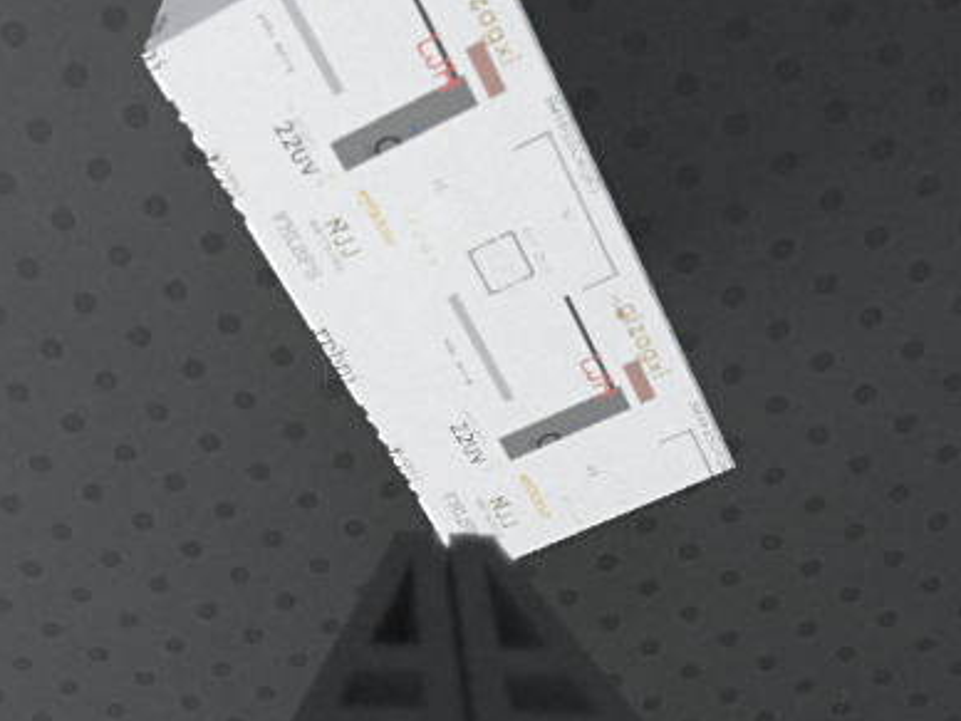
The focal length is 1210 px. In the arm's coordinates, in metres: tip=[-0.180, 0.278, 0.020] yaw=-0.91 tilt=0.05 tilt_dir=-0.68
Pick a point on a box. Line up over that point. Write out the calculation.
Box: pixel (432, 196)
Where the gripper would land: (376, 194)
Offset right in the picture ≈ 0.009 m
Offset up in the picture ≈ 0.000 m
Picture right, in the arm's axes = (cos(yaw), sin(yaw)) = (cos(-0.91), sin(-0.91)) = (0.614, -0.790)
Picture up, in the arm's axes = (-sin(yaw), cos(yaw)) = (0.790, 0.614)
Move = offset right × picture right + offset up × picture up = 0.009 × (0.614, -0.790) + 0.000 × (0.790, 0.614) = (0.006, -0.007) m
New position = tip + move = (-0.180, 0.278) + (0.006, -0.007) = (-0.174, 0.271) m
Distance to move = √(0.006² + (-0.007)²) = 0.009 m
Lined up before moving (within 0.02 m)? 0.009 < 0.02, so yes
